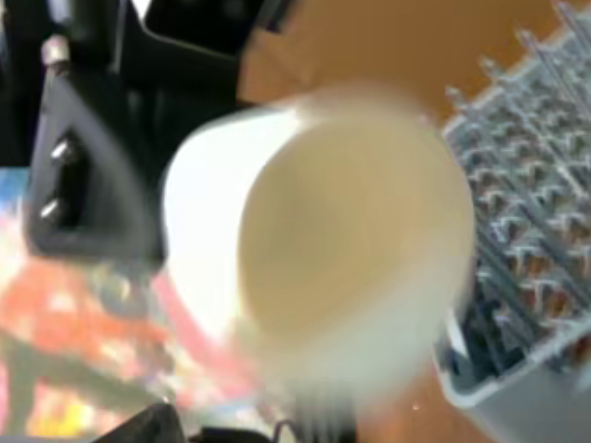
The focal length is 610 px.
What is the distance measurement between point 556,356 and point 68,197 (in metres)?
0.297

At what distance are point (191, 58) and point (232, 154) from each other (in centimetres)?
10.3

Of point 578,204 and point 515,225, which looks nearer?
point 578,204

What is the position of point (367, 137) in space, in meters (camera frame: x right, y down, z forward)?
(0.019, -0.022, 0.158)

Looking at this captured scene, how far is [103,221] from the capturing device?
0.740ft

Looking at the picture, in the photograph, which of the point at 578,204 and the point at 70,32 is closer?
the point at 70,32

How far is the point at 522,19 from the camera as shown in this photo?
32.38 inches

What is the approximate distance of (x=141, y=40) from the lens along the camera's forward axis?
247mm

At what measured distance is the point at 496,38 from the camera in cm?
83.7

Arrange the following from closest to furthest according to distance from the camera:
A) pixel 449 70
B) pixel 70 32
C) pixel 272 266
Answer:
1. pixel 272 266
2. pixel 70 32
3. pixel 449 70

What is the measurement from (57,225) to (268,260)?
10.1 centimetres

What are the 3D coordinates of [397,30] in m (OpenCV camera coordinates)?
(0.143, -0.265, 0.835)

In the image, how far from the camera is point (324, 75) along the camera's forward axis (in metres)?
0.870

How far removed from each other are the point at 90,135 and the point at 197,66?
0.067m

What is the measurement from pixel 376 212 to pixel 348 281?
0.020 m

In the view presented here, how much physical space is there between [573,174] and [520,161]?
0.085 m

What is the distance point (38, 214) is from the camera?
228mm

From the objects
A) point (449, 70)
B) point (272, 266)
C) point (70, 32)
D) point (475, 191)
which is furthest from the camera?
point (449, 70)

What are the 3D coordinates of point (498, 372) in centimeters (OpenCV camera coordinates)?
(17.1, 12.8, 48.9)

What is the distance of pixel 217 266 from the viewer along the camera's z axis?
0.158 meters

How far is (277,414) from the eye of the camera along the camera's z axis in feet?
2.070

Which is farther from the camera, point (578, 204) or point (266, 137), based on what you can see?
point (578, 204)

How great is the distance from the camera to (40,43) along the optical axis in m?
0.300
